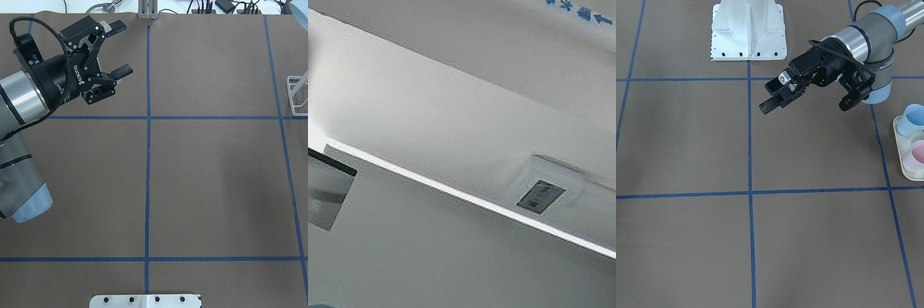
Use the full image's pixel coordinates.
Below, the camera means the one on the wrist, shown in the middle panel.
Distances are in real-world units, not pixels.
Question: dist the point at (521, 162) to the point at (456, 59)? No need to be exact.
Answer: approx. 58 cm

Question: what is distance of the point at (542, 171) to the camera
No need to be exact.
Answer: approx. 266 cm

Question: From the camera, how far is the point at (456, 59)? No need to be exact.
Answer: approx. 240 cm

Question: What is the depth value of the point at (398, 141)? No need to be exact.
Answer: approx. 282 cm

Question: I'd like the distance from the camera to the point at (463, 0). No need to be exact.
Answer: approx. 252 cm

